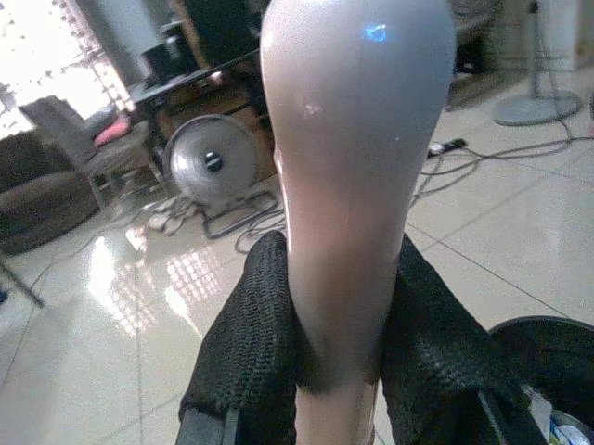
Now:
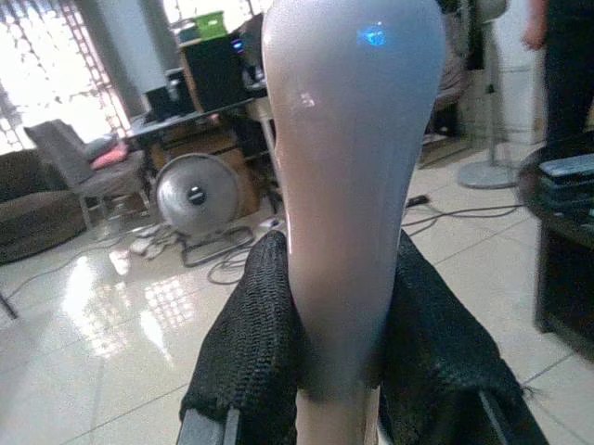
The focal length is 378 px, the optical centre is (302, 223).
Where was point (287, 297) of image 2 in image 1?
on the gripper
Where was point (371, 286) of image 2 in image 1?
on the gripper
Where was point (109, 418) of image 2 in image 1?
[156, 406]
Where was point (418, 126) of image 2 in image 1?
moved
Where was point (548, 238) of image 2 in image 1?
out of view
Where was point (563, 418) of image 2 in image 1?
out of view
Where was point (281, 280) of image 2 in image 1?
on the gripper
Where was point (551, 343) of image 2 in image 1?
out of view
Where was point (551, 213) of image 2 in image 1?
out of view
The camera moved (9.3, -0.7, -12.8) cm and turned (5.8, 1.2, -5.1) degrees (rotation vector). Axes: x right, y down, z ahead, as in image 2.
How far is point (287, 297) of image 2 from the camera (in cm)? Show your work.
Match in image 1: it moves with the camera, so can't triangulate
Estimated depth ≈ 6.8 cm
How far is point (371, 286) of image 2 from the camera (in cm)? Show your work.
Match in image 1: it moves with the camera, so can't triangulate
Estimated depth ≈ 6.4 cm
